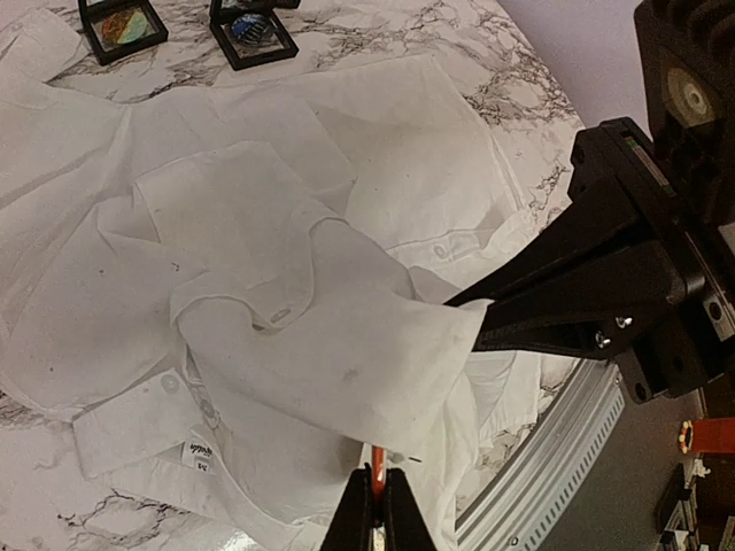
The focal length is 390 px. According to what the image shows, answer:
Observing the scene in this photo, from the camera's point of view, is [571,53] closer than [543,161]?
No

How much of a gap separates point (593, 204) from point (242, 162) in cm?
24.0

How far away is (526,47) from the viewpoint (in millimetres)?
562

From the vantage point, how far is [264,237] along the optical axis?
265mm

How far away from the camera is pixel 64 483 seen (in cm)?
18.5

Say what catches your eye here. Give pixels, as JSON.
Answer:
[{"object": "garment", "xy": [287, 229]}, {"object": "brooch", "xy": [376, 457]}]

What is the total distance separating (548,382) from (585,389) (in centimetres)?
8.1

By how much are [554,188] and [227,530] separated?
1.762 feet

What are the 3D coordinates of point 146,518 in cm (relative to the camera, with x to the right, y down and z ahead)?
(-16.2, 16.6, 20.6)

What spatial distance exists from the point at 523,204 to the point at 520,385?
0.208 metres

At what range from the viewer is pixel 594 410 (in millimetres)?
438

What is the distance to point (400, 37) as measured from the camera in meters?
0.414

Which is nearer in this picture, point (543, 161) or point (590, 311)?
point (590, 311)

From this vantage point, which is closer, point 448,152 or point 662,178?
point 662,178

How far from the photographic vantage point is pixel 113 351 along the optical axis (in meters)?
0.203

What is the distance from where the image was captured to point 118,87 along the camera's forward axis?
254mm

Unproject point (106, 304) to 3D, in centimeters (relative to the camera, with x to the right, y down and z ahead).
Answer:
(-16.9, 1.4, 20.3)

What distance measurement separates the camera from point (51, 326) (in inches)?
7.40
